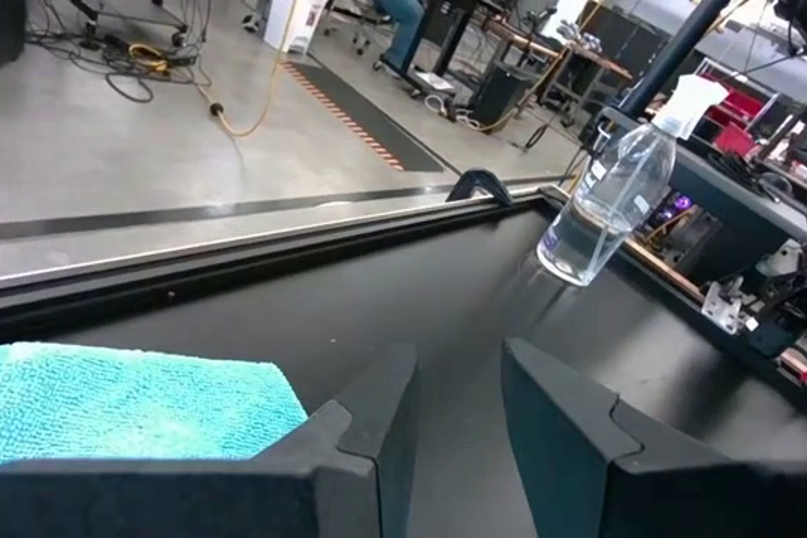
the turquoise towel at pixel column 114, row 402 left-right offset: left 0.126 meters
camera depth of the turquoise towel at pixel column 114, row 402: 0.183 meters
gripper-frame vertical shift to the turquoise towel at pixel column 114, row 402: down 0.054 meters
